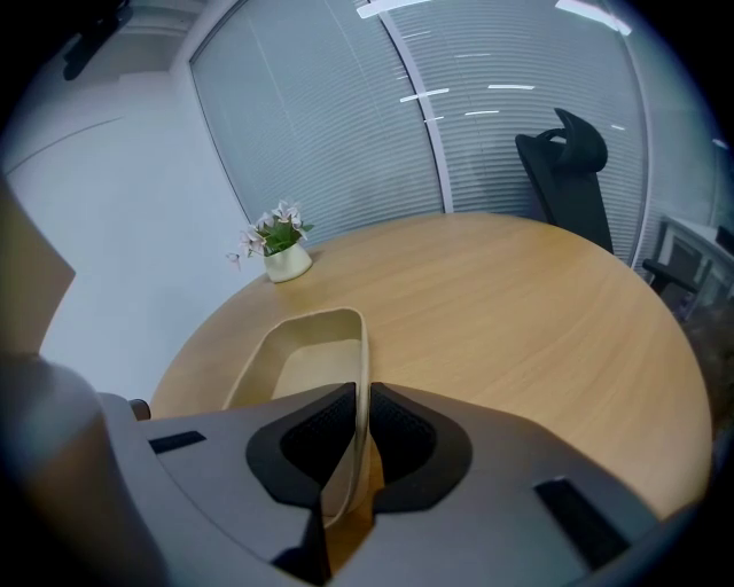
The depth at the container at (301,357) is 164 mm.
As for the point at (490,388) and the point at (371,314), the farther away is the point at (371,314).
Of the point at (259,329) and the point at (249,280), the camera is closer to the point at (259,329).
In camera coordinates, the point at (274,384) has a depth of 145 mm.
Of the point at (478,190) and the point at (444,274), the one in front from the camera's view is the point at (444,274).
A string stretched from the container at (301,357) to the point at (371,314) would measure 93 mm.
